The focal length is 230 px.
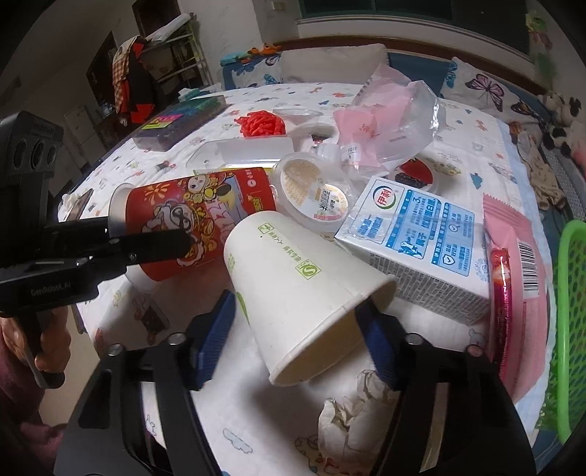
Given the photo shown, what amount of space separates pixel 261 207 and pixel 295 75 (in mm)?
1221

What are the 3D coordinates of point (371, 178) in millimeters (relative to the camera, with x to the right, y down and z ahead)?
(55, -42, 151)

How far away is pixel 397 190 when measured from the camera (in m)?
0.14

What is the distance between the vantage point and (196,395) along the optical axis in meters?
0.11

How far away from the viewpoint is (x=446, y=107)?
329mm

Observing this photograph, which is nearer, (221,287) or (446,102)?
(221,287)

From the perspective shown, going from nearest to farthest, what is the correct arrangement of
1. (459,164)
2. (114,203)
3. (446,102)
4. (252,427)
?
(252,427) → (114,203) → (459,164) → (446,102)

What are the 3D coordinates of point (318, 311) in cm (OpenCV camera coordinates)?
(0.8, 2.7, 7.7)

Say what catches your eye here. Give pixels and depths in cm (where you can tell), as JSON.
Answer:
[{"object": "milk carton", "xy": [418, 249], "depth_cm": 11.1}, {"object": "plastic bag", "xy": [388, 125], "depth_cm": 17.1}, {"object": "pink wrapper", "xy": [513, 293]}, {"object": "green basket", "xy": [571, 330]}, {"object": "white paper cup", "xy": [300, 293], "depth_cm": 8.5}, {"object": "round lid", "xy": [315, 190], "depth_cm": 16.5}]

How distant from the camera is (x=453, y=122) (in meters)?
0.28

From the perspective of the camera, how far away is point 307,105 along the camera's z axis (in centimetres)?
38.2

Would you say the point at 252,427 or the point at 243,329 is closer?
the point at 252,427

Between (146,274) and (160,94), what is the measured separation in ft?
5.58

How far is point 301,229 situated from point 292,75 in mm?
1252

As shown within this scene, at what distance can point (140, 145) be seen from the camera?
0.44 m

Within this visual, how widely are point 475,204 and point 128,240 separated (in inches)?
11.00

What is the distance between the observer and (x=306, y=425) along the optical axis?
95mm

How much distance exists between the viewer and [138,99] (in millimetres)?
1100
